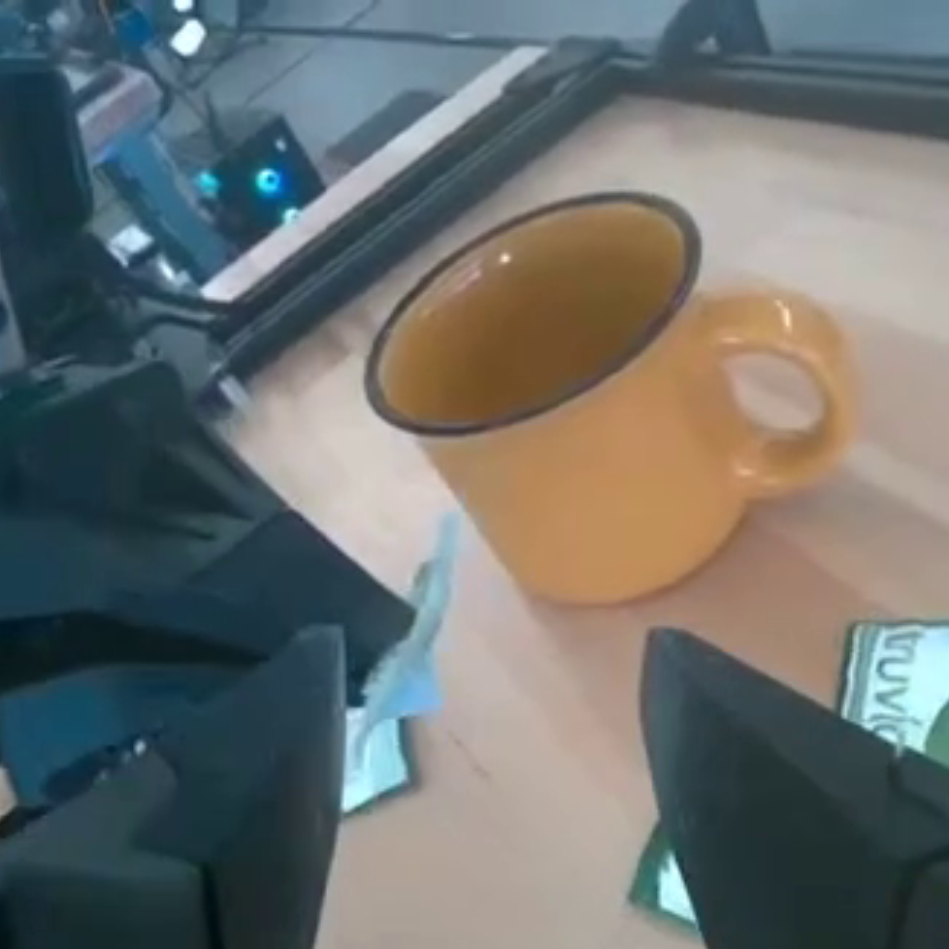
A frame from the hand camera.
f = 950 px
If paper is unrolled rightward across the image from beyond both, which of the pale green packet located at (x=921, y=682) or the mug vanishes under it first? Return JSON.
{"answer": "the mug"}
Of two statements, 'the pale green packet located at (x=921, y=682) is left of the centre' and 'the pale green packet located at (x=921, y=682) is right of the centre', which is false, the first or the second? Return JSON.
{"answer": "the first"}
